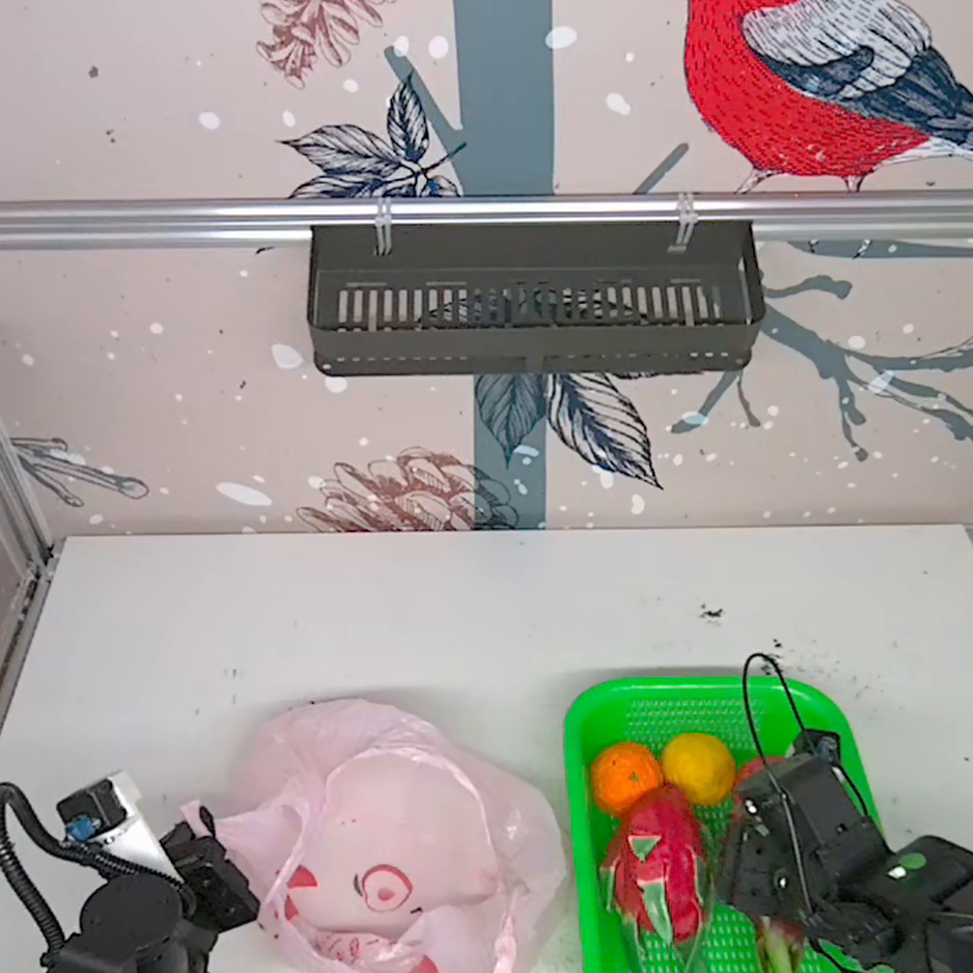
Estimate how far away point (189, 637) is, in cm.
115.2
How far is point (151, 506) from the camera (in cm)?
125.7
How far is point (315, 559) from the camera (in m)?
1.274
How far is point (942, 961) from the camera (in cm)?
58.5
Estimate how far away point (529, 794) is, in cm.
92.4
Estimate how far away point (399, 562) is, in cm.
127.4
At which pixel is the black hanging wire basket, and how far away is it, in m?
(681, 293), 0.974 m
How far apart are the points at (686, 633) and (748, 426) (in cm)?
25.8
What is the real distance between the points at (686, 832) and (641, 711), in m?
0.142
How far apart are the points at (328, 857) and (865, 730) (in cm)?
57.9
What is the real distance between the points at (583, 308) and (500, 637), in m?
0.369
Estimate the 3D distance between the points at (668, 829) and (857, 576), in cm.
51.3
